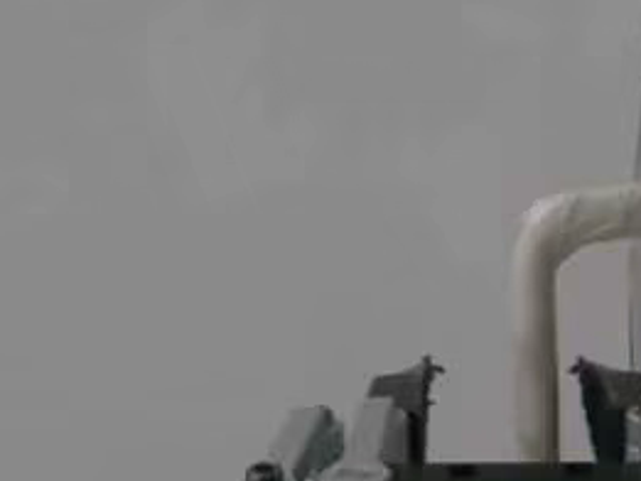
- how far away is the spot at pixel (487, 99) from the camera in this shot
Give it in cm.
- 51.3 cm.
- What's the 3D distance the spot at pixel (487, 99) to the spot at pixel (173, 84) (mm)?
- 204 mm.
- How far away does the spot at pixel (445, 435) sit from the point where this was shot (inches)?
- 19.6 in.
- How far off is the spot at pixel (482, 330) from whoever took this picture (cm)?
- 50.1 cm.
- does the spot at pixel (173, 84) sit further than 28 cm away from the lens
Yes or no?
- Yes.
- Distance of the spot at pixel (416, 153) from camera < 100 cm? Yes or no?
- Yes.
